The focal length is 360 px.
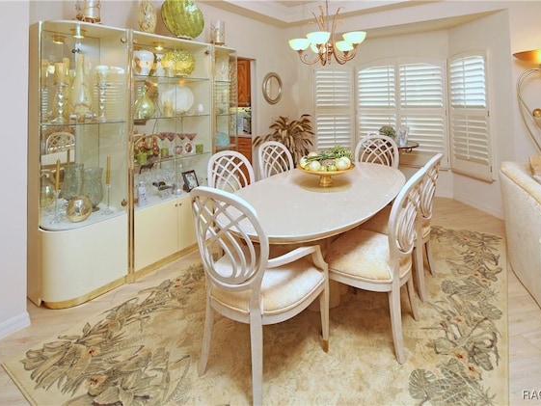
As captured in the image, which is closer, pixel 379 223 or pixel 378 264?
pixel 378 264

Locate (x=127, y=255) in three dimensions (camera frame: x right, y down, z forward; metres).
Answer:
(-1.17, 0.43, 3.00)

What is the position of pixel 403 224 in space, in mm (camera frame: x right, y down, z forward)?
(737, 118, 1954)

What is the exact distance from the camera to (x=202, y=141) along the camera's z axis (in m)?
3.86

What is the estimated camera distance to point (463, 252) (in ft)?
11.2

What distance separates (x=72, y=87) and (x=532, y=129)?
4.67 metres

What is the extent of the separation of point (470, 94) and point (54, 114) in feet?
15.8

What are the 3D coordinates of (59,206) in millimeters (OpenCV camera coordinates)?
(-1580, 29, 2755)

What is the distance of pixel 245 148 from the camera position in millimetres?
5559

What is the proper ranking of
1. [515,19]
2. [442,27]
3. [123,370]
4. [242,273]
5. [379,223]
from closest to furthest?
[242,273], [123,370], [379,223], [515,19], [442,27]

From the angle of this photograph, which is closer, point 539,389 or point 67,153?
point 539,389

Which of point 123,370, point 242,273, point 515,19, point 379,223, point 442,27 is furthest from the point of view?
point 442,27

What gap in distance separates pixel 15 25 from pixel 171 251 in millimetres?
2027

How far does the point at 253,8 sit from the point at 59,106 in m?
2.93

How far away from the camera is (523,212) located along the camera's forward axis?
2534 mm

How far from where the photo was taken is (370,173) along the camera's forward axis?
3234 mm

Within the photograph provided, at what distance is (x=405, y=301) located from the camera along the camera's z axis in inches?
102

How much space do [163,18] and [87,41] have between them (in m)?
0.92

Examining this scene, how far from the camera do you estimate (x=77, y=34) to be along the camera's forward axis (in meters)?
2.73

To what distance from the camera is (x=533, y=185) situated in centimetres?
248

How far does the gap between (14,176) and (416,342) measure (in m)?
2.64

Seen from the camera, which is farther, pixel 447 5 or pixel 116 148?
pixel 447 5

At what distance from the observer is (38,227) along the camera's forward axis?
8.51 feet
